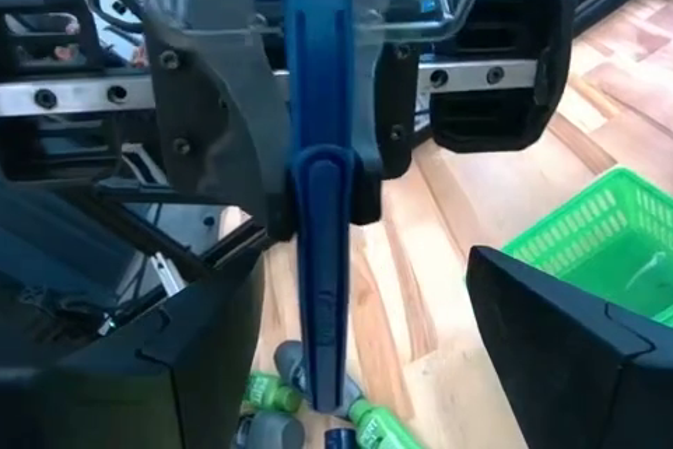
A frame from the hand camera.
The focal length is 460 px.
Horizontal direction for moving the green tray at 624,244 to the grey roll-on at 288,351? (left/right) Left.
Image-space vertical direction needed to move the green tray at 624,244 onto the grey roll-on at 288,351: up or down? Down.
